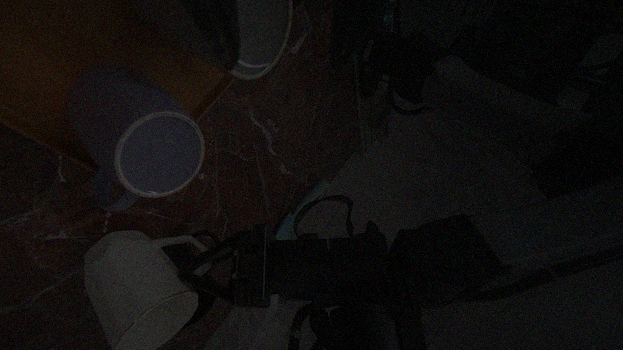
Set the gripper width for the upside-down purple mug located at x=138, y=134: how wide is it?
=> Around 0.084m, I'd say.
